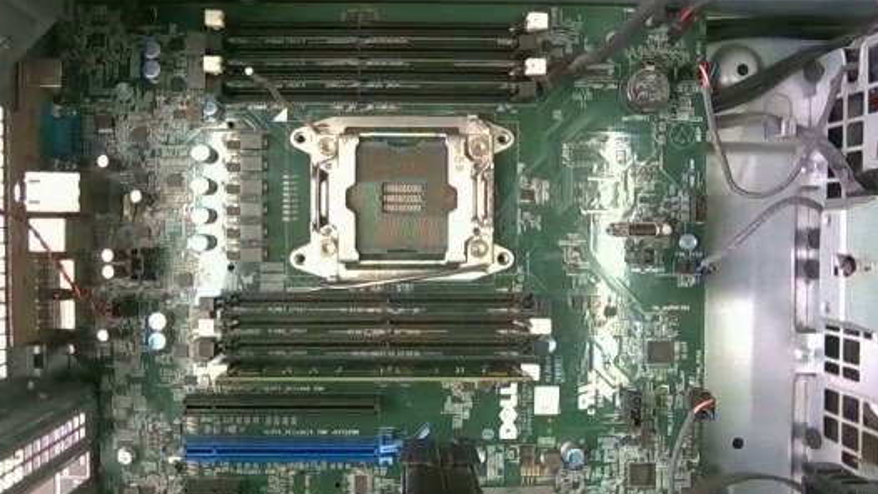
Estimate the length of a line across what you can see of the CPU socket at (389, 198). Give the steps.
Actual span: about 8.4 cm
Endpoints: (310, 199), (492, 197)
Apparent span = sqrt((492 - 310)^2 + (199 - 197)^2) = 182 px
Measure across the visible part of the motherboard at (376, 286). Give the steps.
Actual span: about 28.8 cm
Endpoints: (93, 292), (702, 281)
Apparent span = sqrt((702 - 93)^2 + (292 - 281)^2) = 609 px
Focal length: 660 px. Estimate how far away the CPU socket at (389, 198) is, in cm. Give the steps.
Depth = focal length * actual span / apparent span = 660 * 8.4 / 182 = 30.5 cm
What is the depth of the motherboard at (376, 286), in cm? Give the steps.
Depth = focal length * actual span / apparent span = 660 * 28.8 / 609 = 31.2 cm
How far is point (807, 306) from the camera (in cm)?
33.1
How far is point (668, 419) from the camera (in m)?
0.312
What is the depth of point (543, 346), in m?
0.294
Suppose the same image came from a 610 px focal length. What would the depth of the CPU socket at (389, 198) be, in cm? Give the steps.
Depth = focal length * actual span / apparent span = 610 * 8.4 / 182 = 28.2 cm
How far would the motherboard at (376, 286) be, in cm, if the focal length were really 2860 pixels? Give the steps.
Depth = focal length * actual span / apparent span = 2860 * 28.8 / 609 = 135.3 cm
